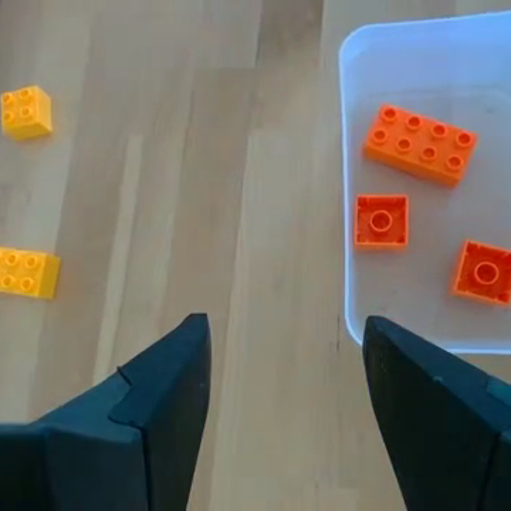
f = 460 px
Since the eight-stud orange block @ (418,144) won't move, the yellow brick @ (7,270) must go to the right in the image to meet it.
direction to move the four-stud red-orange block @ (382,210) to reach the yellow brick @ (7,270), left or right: left
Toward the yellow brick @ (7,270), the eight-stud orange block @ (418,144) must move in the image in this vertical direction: down.
